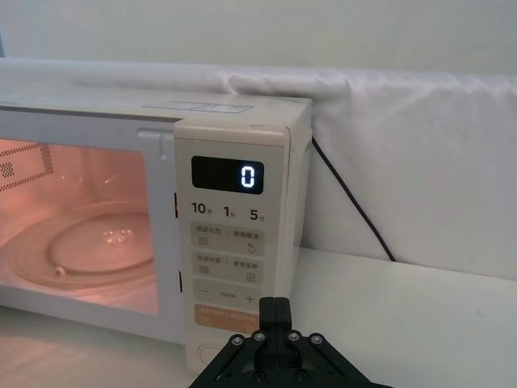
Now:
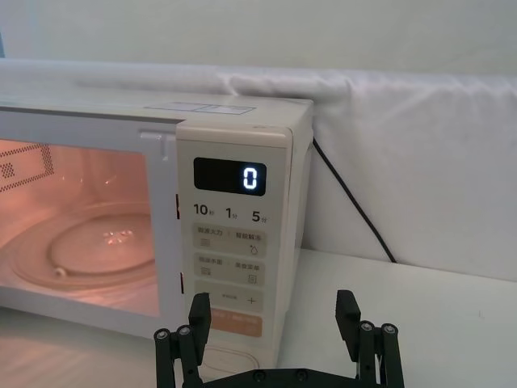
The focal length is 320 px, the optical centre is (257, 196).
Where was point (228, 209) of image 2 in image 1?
[226, 208]
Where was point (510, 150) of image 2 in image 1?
[510, 149]
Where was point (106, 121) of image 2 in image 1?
[104, 120]
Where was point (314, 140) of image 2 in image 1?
[313, 139]
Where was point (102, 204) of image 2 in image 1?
[102, 204]
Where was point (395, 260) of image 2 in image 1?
[394, 259]
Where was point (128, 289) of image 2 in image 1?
[127, 288]
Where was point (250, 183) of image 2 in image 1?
[247, 182]
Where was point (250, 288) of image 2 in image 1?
[249, 287]
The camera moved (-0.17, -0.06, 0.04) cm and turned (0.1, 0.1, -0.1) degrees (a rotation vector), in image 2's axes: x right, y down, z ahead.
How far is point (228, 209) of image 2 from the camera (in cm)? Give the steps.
Match in image 1: (226, 208)
Lens distortion: small
With the camera's turn undone = (226, 208) rotated by (-0.1, -0.1, 0.1) degrees = (225, 209)
Shift in x = 225 − 228 = -3 px, too small to triangulate
Depth ≈ 23.1 cm
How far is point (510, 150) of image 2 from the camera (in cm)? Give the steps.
Match in image 1: (510, 149)
Lens distortion: small
With the camera's turn undone = (510, 149) rotated by (-0.1, -0.1, 0.1) degrees = (509, 150)
Shift in x = 509 − 510 = -1 px, too small to triangulate
Depth ≈ 42.4 cm
